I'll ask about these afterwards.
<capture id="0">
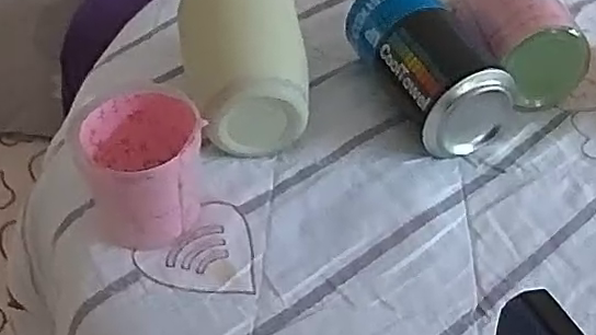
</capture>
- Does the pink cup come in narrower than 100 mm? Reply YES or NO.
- YES
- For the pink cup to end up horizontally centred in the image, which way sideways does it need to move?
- right
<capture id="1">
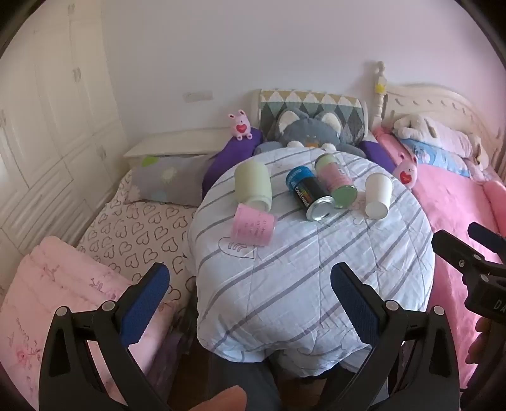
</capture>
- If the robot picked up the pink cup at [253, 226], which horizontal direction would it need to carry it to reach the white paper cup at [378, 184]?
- right
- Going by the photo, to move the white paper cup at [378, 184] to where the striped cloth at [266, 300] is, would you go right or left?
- left
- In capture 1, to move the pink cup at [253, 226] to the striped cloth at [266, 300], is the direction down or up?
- down
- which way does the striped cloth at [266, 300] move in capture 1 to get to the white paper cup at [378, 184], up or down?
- up
